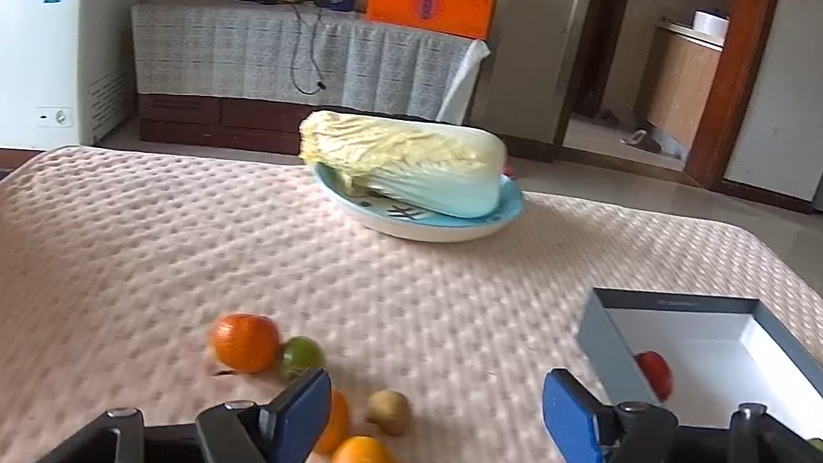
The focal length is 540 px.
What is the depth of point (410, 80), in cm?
170.6
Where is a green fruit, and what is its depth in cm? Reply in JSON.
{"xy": [294, 350], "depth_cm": 28.1}
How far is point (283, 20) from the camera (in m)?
1.549
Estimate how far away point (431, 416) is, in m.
0.288
